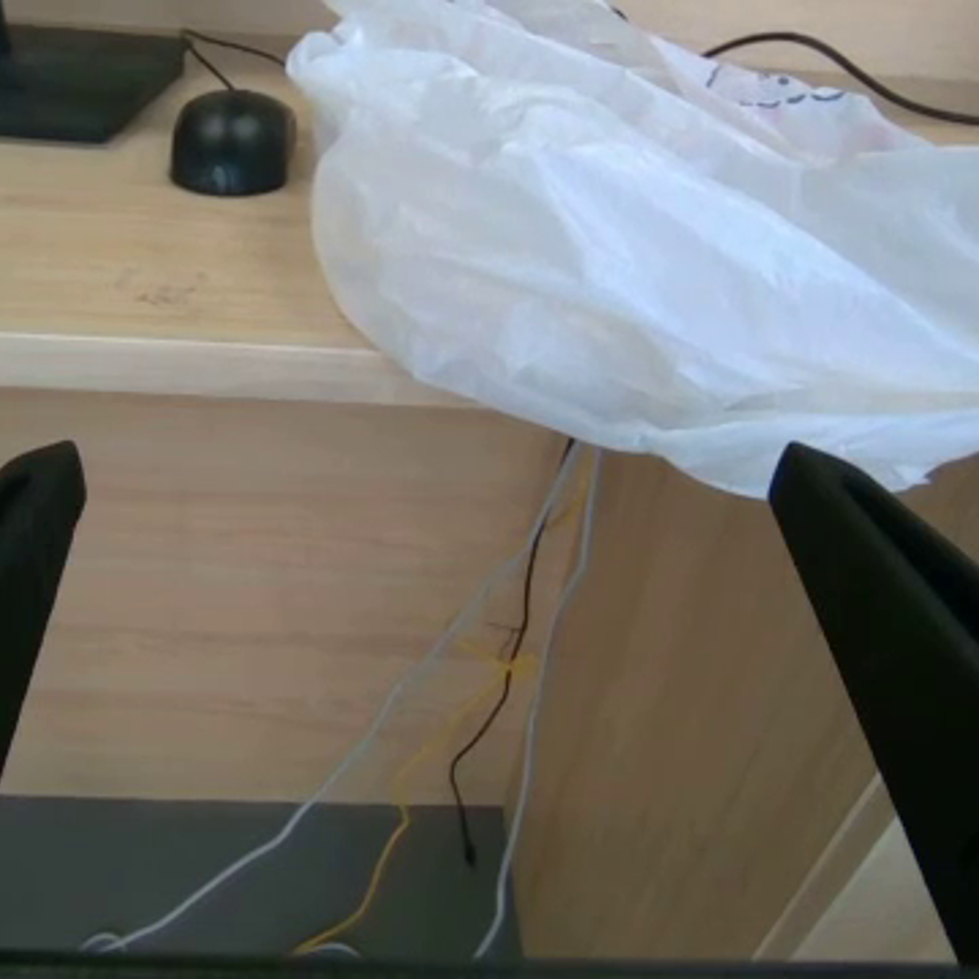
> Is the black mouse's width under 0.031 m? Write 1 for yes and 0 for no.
0
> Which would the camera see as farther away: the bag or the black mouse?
The black mouse, it's more distant.
